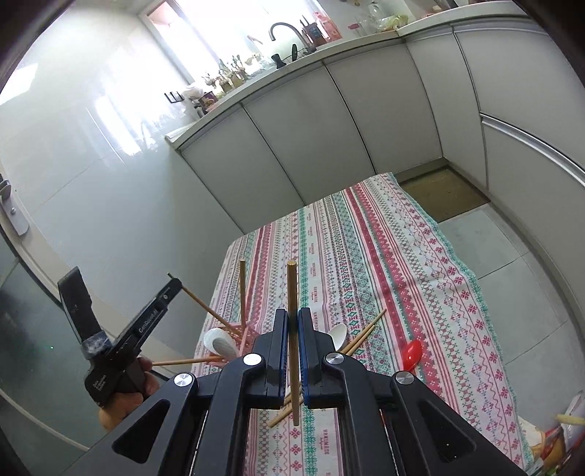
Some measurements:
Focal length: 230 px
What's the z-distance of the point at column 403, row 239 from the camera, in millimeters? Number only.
423
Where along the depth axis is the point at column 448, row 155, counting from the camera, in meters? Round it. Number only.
0.86
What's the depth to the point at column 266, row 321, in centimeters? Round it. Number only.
46
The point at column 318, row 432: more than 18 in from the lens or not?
no
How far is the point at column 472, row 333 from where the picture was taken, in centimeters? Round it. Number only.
24
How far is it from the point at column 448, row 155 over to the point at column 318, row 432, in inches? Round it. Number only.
48
